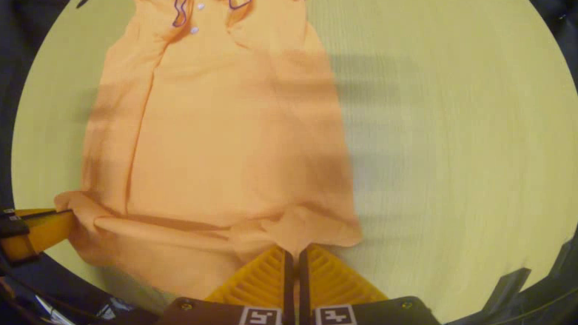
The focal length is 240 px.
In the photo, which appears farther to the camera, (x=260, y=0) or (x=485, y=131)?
(x=260, y=0)

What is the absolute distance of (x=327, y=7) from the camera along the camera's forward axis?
0.652ft

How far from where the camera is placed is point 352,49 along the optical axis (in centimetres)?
19.2

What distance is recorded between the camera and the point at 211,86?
0.645 ft

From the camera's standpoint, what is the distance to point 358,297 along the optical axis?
0.084 meters

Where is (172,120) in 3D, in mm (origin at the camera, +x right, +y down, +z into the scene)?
(-107, -42, 196)

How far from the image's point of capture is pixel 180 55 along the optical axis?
205mm

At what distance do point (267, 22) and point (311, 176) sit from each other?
17.4 centimetres

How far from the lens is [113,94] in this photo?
7.91 inches

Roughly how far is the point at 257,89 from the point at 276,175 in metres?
0.084

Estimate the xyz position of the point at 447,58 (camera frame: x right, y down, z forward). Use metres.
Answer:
(0.165, -0.119, 0.182)

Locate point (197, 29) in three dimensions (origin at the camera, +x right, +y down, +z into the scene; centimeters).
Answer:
(-10.2, -16.3, 20.8)

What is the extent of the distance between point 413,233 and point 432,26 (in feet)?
0.810

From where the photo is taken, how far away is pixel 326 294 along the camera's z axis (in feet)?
0.293

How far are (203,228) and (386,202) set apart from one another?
154 millimetres

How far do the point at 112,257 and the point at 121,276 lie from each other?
0.096 feet

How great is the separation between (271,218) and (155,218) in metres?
0.110

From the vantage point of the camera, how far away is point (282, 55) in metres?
0.194

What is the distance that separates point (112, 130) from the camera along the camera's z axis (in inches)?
7.71
